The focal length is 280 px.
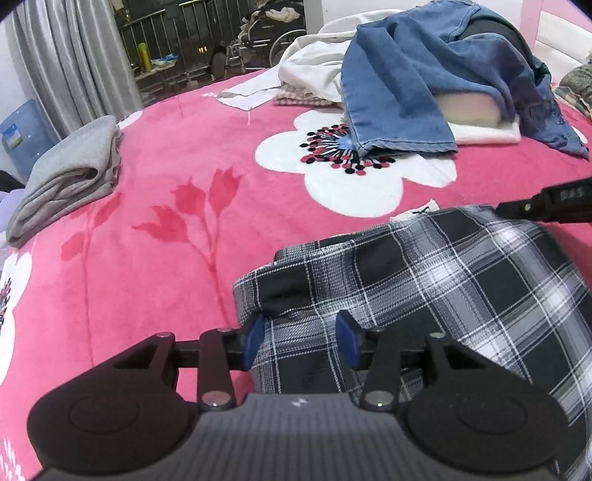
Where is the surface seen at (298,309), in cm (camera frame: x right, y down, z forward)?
(0.0, 3.1, 15.4)

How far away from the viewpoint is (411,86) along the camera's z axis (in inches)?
11.36

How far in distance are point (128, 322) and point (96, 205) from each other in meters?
0.225

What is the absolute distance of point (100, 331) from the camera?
181mm

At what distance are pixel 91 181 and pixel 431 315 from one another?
1.403ft

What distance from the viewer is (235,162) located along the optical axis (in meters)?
0.313

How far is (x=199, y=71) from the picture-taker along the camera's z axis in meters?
1.982

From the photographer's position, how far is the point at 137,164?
0.356 metres

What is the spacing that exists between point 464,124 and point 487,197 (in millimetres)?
146

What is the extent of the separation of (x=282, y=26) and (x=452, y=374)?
1.921m

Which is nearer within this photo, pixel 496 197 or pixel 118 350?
pixel 118 350

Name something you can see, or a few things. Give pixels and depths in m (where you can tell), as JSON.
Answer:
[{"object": "pink flowered bedspread", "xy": [166, 185], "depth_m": 0.303}, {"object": "folded grey garment", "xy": [70, 177], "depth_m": 0.295}, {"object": "folded black-and-white plaid garment", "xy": [425, 288], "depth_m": 0.147}, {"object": "blue water jug", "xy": [22, 133]}]

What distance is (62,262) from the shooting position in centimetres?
24.2

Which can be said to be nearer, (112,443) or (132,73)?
(112,443)

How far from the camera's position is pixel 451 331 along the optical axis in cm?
12.8

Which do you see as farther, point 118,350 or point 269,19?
point 269,19

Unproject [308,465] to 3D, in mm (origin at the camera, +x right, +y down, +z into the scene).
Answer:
(2, 40, 41)

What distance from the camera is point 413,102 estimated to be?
293 mm
